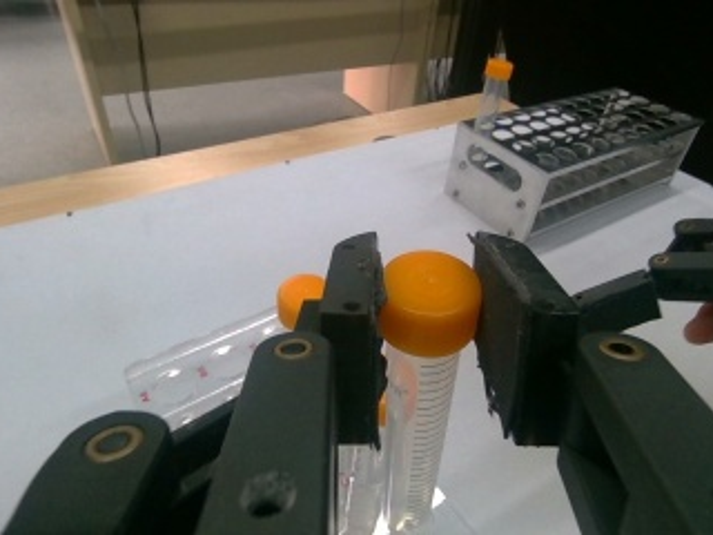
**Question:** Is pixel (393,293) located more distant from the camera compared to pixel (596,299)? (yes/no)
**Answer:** No

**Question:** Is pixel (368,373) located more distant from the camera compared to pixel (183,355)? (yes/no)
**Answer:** No

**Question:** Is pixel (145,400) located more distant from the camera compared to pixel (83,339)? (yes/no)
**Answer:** No

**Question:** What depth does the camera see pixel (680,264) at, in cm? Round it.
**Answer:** Depth: 19cm.

